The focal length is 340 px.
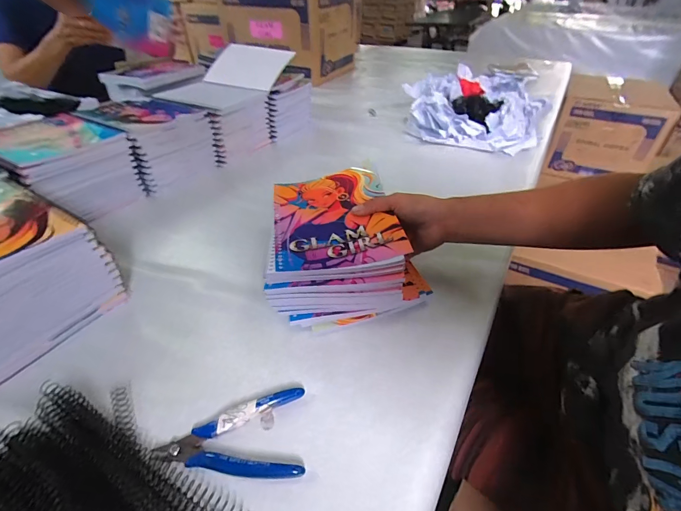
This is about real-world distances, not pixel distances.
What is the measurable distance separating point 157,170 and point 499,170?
0.703m

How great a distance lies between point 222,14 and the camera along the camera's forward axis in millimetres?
1237

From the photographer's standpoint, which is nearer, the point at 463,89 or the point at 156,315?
the point at 156,315

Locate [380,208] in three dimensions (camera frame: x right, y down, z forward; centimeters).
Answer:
(4.8, -5.6, 40.7)

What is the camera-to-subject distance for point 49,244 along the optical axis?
0.313 metres

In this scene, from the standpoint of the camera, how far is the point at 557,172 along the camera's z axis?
1333 mm

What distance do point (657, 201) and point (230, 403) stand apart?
41.3 cm

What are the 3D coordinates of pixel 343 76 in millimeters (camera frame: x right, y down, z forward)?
(12, -696, 1318)

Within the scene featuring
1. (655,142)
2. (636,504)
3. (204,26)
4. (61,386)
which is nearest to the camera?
(636,504)

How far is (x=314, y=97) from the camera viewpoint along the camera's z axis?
1.128m

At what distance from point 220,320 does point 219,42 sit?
5.649ft

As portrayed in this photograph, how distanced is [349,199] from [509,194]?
19.0cm

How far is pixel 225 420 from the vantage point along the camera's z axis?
28.4 centimetres

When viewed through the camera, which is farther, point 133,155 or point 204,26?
point 204,26

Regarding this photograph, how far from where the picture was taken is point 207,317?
388 mm

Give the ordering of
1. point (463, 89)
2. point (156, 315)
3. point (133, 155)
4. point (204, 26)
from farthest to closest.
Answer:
point (204, 26) > point (463, 89) > point (133, 155) > point (156, 315)

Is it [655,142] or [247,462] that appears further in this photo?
[655,142]

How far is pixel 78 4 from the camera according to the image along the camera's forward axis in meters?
1.097

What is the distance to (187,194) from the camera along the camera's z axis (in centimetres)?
62.1

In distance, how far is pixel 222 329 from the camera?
37.5cm

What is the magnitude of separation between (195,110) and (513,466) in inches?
29.69

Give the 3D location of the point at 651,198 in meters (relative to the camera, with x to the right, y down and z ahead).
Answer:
(0.269, -0.049, 0.292)

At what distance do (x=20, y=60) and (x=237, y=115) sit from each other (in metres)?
0.654
